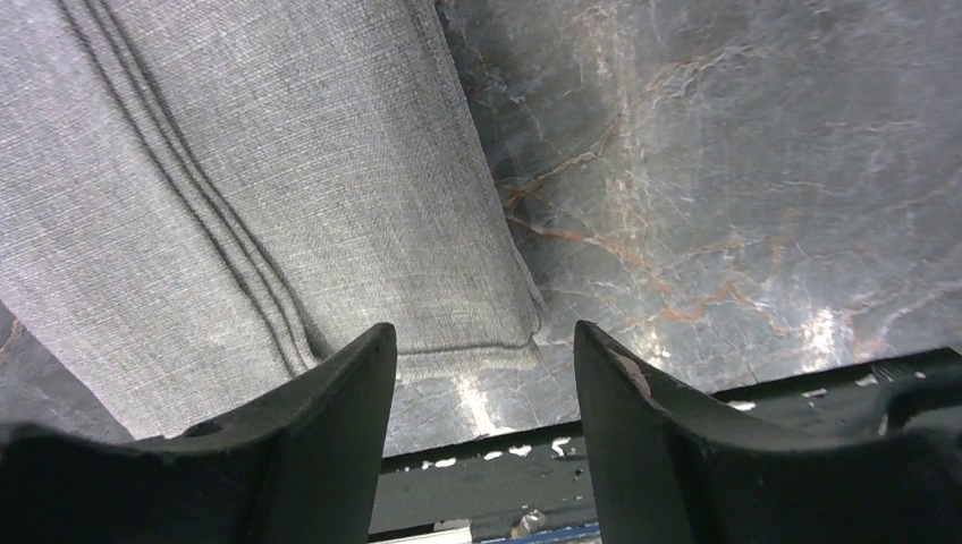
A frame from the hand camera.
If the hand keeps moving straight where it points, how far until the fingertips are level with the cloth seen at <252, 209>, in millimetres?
~38 mm
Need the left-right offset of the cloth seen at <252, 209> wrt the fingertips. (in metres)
0.075 m to the left
